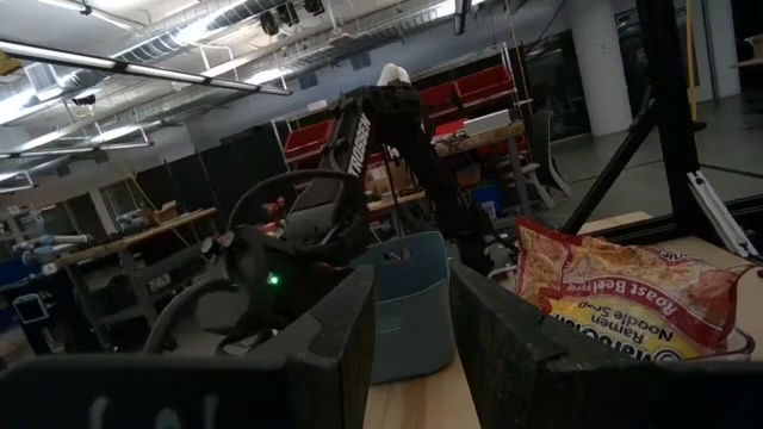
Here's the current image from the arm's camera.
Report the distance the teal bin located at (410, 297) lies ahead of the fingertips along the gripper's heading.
Along the tool axis, the teal bin located at (410, 297) sits beyond the tool tip by 0.303 m.
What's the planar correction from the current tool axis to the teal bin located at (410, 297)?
The sideways and vertical offset from the gripper's axis to the teal bin located at (410, 297) is 0.020 m to the right and 0.189 m down.
